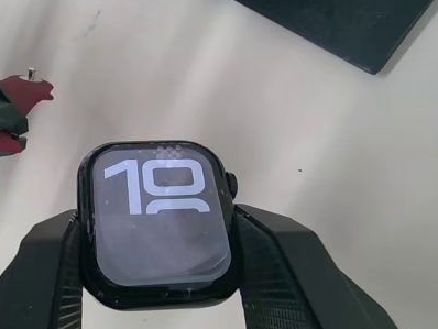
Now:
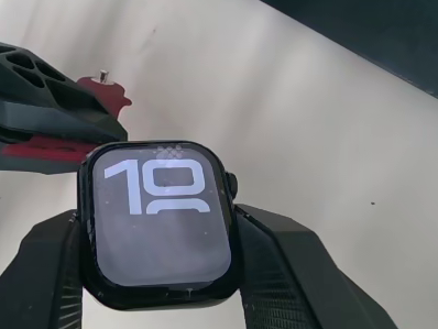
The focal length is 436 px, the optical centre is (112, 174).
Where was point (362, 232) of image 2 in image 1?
[296, 201]
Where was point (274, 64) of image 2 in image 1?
[204, 43]
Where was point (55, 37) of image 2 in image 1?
out of view
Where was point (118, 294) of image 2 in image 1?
on the gripper
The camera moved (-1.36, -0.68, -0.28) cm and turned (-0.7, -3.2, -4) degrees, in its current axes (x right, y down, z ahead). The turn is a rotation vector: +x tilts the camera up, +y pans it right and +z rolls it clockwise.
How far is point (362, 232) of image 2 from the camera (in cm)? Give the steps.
Same point in image 1: (296, 201)
Lens distortion: small
Without the rotation = (296, 201) rotated by (0.7, 3.2, 4) degrees = (323, 210)
Shift in x = 323 - 362 = -39 px
Pixels from centre = 323 - 112 = 211 px
Depth = (focal length * move right - pixels from centre * move ahead) / shift = (436 * (-1.36) - 211 * (-0.28)) / (-39) = (-592.96 - (-59.08)) / (-39) = -533.88 / (-39) = 13.7 cm
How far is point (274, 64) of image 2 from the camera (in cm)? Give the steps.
Same point in image 1: (204, 43)
Lens distortion: small
Without the rotation = (204, 43) rotated by (0.7, 3.2, 4) degrees = (239, 43)
Shift in x = 239 - 274 = -35 px
Pixels from centre = 239 - 112 = 127 px
Depth = (focal length * move right - pixels from centre * move ahead) / shift = (436 * (-1.36) - 127 * (-0.28)) / (-35) = (-592.96 - (-35.56)) / (-35) = -557.4 / (-35) = 15.9 cm
